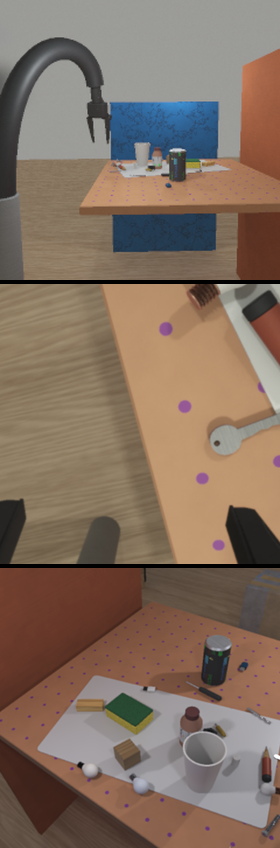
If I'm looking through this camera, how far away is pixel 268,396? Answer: 0.235 metres.
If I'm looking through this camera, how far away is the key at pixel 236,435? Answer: 0.237 metres.
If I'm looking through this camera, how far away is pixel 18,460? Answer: 1.008 metres.
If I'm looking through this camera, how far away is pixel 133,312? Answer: 0.230 metres.
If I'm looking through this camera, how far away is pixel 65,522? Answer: 1.039 metres.
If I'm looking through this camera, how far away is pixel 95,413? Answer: 0.974 metres.
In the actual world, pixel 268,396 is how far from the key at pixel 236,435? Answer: 0.031 metres.
